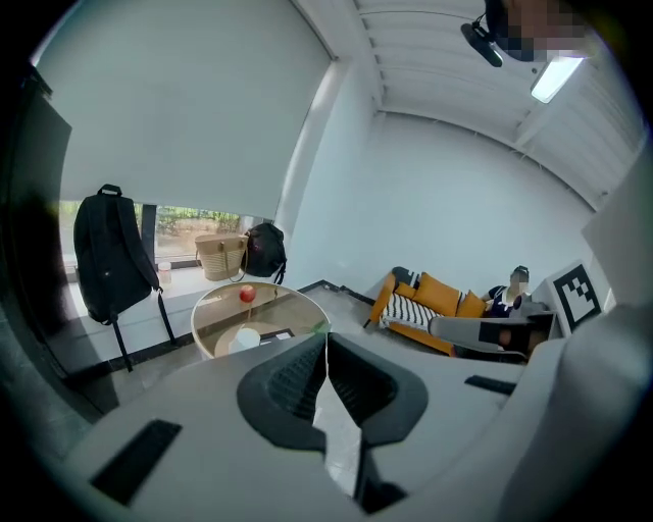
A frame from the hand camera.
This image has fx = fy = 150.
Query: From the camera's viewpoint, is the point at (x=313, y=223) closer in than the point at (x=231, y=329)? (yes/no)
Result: No.
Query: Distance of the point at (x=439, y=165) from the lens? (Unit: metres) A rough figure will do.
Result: 1.52 meters.
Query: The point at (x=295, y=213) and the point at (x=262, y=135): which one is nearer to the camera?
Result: The point at (x=262, y=135).
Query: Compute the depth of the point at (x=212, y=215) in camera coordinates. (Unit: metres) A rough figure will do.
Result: 0.90 meters.
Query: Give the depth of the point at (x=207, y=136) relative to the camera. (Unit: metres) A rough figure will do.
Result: 0.58 meters.
